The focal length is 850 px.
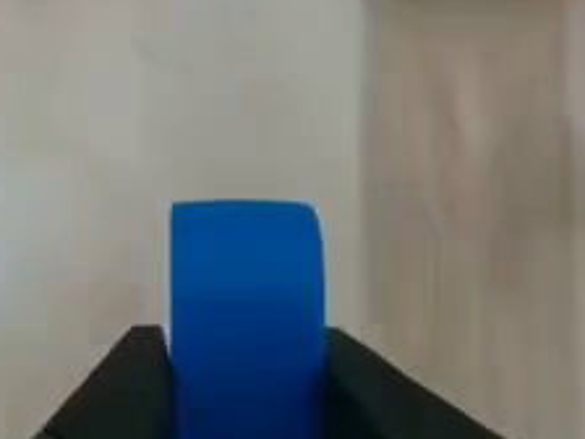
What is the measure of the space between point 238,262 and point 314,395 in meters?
0.02

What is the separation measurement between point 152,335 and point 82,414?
0.083 ft

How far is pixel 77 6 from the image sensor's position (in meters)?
0.16

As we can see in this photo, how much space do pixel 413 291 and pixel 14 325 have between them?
80mm

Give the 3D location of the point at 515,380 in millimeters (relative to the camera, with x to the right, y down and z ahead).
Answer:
(45, 33, 181)

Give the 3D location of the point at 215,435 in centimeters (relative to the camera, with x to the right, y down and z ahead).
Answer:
(-0.9, 2.3, 9.2)

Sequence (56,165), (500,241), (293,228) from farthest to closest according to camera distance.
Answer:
(500,241)
(56,165)
(293,228)

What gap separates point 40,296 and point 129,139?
0.04 meters

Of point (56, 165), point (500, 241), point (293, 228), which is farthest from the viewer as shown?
point (500, 241)

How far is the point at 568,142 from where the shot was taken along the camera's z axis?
0.19 metres

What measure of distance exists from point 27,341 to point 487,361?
0.304 ft

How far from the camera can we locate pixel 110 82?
16.3 centimetres

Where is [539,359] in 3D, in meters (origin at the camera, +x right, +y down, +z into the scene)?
(0.050, 0.029, 0.183)

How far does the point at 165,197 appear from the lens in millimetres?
164

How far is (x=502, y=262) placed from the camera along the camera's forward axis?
18.2 centimetres

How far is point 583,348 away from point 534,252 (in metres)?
0.02

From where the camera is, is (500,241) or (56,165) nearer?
(56,165)

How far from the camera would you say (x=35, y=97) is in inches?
6.26

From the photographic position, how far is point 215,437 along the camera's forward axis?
92 millimetres

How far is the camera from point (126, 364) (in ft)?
0.30

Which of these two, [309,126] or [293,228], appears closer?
[293,228]

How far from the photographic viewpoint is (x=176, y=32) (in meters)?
0.17

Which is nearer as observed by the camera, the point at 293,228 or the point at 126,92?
the point at 293,228
